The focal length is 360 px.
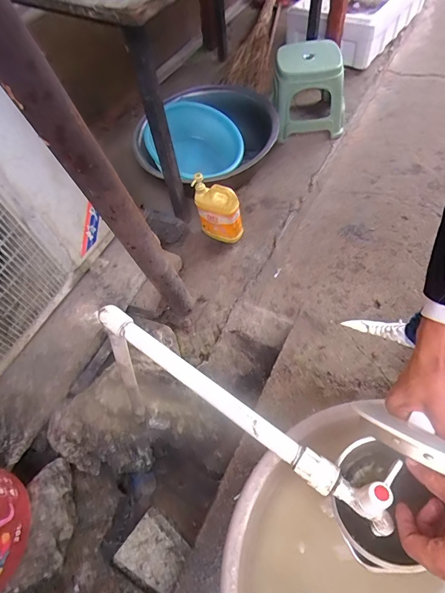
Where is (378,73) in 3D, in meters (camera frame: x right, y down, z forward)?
(0.795, -1.136, 1.854)

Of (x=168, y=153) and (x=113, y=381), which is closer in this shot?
(x=113, y=381)

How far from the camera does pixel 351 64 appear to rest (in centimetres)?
175.6

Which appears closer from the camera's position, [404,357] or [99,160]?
[99,160]

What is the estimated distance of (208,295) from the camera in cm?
121.7

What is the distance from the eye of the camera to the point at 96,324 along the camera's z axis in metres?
1.034

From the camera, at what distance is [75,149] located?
613 mm

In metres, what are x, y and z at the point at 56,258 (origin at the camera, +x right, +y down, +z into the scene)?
(-0.451, -0.103, 0.990)

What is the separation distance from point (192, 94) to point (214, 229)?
27.13 inches

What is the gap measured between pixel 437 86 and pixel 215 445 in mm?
1997

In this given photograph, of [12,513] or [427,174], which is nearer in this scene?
[12,513]

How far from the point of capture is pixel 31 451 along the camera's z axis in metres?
0.985

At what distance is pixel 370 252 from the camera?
132.0cm

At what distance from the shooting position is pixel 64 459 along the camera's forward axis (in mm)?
892

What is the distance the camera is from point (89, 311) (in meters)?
1.066

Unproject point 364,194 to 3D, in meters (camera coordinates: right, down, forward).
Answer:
(0.580, -0.417, 1.488)

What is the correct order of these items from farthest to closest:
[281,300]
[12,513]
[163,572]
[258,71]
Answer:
[258,71], [281,300], [163,572], [12,513]

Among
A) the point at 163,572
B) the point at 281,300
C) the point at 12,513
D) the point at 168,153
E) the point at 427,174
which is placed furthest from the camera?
the point at 427,174

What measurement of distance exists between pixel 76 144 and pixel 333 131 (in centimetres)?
127.0

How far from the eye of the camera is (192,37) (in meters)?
1.890

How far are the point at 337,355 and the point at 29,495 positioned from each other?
2.625 ft

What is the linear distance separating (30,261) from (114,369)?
0.347 m

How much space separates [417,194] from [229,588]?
1.431 m
